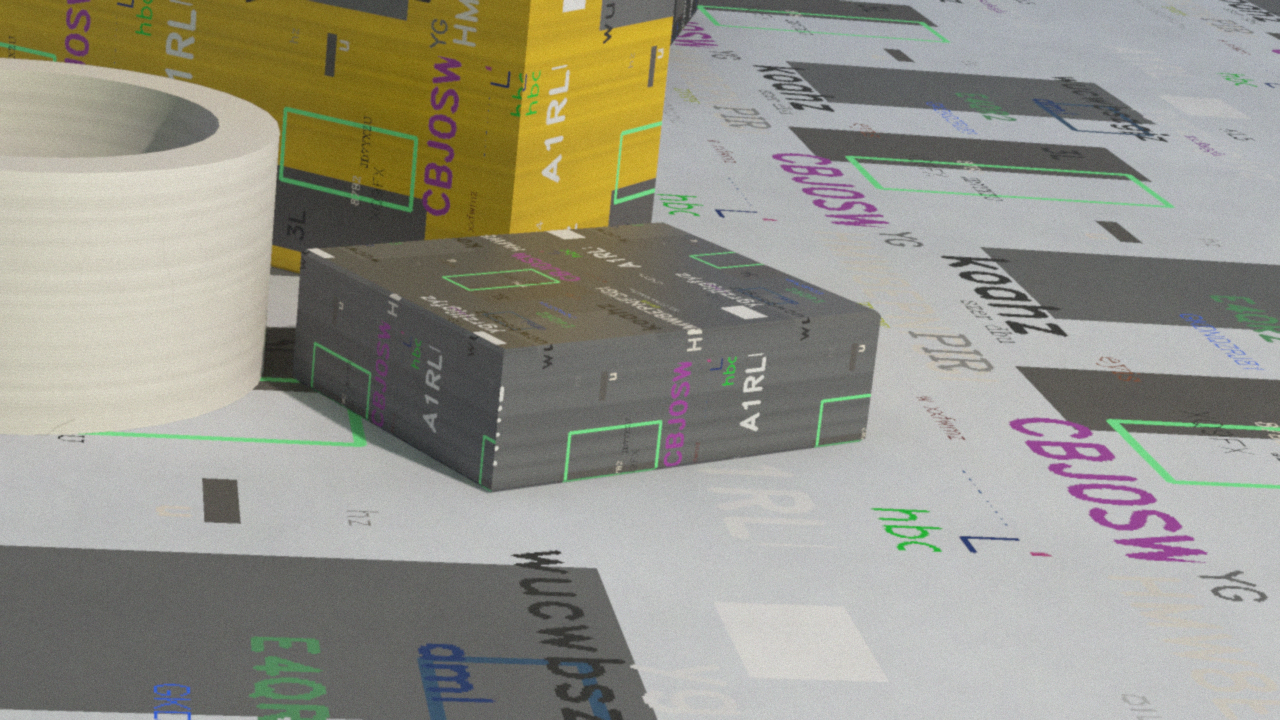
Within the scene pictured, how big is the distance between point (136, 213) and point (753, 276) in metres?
0.126

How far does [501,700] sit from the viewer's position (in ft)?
1.406

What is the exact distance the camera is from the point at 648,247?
59.0 cm

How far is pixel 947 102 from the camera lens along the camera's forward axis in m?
0.918

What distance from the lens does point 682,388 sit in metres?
0.535

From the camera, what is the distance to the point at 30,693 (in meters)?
0.414

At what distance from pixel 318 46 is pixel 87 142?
6.1 cm

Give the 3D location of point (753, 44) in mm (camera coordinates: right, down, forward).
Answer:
(38, -106, 983)

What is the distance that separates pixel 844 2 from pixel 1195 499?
0.560m

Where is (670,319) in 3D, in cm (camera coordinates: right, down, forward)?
(0.6, -0.7, 53.9)

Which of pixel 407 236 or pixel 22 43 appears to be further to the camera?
pixel 22 43

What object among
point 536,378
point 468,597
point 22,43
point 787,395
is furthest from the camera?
point 22,43

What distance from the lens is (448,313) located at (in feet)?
1.731

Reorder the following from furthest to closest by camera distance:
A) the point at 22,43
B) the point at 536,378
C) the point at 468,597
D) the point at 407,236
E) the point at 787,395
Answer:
the point at 22,43 > the point at 407,236 > the point at 787,395 > the point at 536,378 > the point at 468,597

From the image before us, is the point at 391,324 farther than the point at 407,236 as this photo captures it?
No

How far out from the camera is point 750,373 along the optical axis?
54.4 cm

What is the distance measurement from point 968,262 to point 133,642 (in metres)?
0.329

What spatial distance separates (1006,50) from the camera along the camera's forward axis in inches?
40.28

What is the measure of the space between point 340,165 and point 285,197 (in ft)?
0.056

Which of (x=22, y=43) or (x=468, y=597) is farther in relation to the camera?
(x=22, y=43)

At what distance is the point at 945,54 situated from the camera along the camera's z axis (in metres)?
1.003

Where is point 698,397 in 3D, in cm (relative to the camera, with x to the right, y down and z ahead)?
(1.1, 0.7, 53.8)

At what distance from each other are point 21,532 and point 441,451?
84 mm
